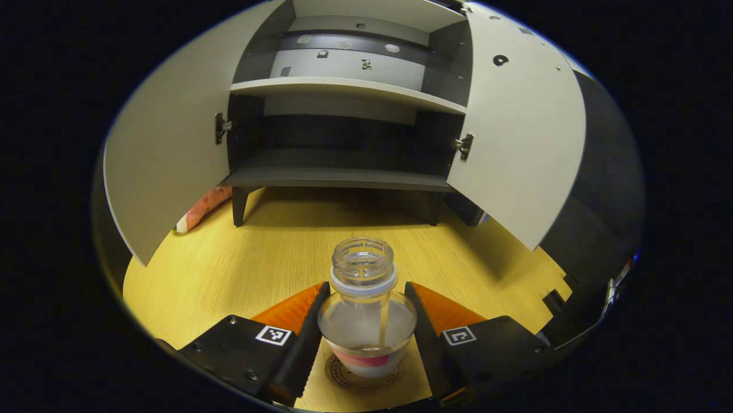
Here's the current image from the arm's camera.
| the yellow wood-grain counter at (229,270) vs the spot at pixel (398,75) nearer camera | yellow wood-grain counter at (229,270) |
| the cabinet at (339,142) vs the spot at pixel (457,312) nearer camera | spot at pixel (457,312) |
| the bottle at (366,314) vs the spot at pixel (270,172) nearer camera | bottle at (366,314) |
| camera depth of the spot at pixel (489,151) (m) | 0.25 |
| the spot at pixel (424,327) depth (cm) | 8 |
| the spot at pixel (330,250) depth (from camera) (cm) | 31 |
